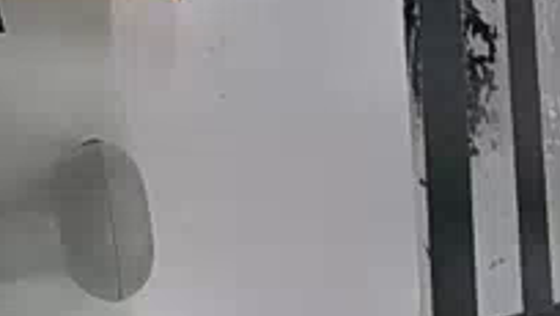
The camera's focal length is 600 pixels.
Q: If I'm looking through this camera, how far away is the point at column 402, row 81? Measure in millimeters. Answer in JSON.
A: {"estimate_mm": 521}
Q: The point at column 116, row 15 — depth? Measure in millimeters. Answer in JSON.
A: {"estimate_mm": 315}
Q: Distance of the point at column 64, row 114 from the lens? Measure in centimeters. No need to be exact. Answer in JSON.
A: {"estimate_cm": 29}
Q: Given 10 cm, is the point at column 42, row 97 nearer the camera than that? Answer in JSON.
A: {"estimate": false}
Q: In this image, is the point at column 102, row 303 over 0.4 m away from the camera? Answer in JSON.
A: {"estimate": false}
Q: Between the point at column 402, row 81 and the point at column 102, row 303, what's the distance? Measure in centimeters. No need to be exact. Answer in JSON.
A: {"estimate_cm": 33}
